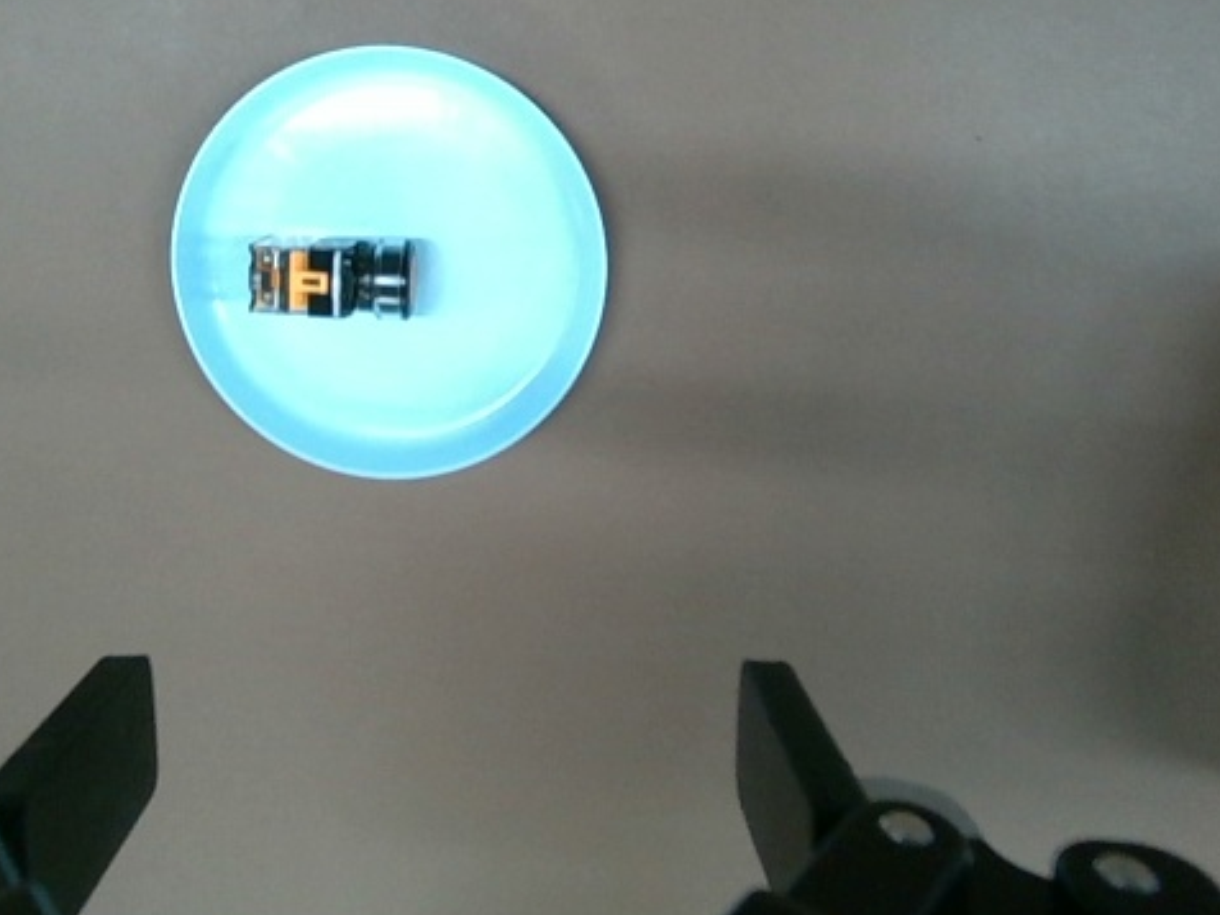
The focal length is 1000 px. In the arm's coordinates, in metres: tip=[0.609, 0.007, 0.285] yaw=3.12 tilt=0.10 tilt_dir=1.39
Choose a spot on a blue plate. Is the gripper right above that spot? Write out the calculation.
Blue plate: at (372, 142)
Spot straight below the gripper: (494, 361)
Offset right in the picture: about -0.049 m
Offset up in the picture: about 0.097 m
Picture right, in the arm's axes = (cos(yaw), sin(yaw)) = (cos(3.12), sin(3.12)) = (-1.000, 0.022)
Picture up, in the arm's axes = (-sin(yaw), cos(yaw)) = (-0.022, -1.000)
Move = offset right * picture right + offset up * picture up = -0.049 * (-1.000, 0.022) + 0.097 * (-0.022, -1.000) = (0.047, -0.098) m
Target = tip + move = (0.609, 0.007) + (0.047, -0.098) = (0.656, -0.091) m
Length of the move = sqrt(0.047^2 + (-0.098)^2) = 0.109 m
Lined up (within 0.02 m)? 0.109 >= 0.02, so no
